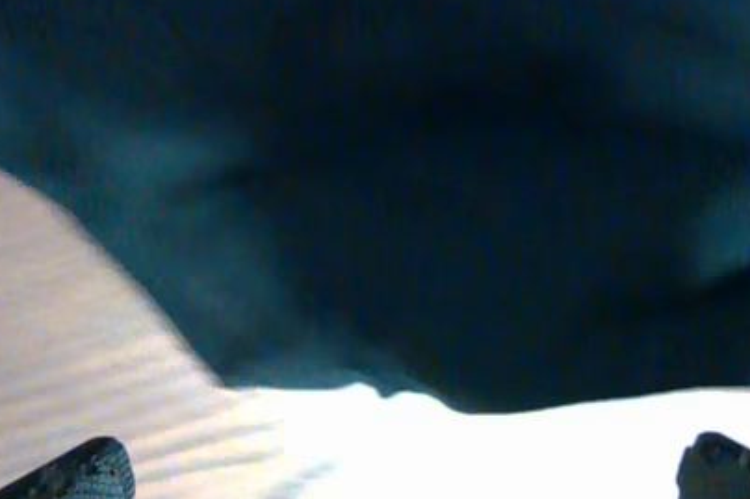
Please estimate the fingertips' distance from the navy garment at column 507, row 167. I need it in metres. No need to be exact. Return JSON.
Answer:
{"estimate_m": 0.08}
